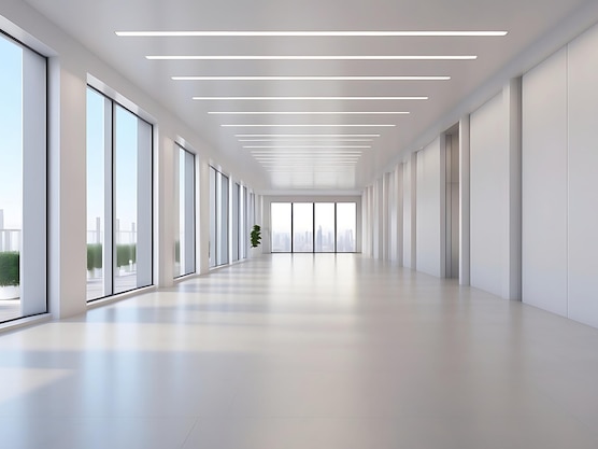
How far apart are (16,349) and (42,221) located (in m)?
3.28

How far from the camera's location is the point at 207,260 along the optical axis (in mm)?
21728

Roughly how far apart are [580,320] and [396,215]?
18427 mm

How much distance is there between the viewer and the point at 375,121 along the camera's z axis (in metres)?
16.9

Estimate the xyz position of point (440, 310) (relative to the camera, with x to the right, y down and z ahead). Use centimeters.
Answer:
(277, 169, 1033)

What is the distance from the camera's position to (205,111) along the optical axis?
15.6m

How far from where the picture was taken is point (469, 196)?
15.6 meters

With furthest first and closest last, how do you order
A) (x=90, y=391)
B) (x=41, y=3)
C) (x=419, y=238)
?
1. (x=419, y=238)
2. (x=41, y=3)
3. (x=90, y=391)

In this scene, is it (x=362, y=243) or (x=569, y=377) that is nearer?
(x=569, y=377)

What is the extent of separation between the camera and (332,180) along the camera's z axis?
117 ft

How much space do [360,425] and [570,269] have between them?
7097 millimetres

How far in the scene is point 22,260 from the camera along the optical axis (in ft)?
30.4

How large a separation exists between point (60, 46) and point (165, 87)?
148 inches

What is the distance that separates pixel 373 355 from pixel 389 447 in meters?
2.82

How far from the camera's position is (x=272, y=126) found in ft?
57.5

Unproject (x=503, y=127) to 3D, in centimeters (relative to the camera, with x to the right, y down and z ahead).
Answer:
(479, -226, 1228)

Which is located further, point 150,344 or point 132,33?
point 132,33

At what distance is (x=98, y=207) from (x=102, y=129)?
1888mm

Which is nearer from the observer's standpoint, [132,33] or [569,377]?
[569,377]

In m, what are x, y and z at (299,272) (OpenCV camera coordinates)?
(0.02, 1.99, 21.75)

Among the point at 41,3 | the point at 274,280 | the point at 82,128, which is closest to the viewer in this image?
the point at 41,3

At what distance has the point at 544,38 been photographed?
32.2ft

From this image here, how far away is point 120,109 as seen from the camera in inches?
539
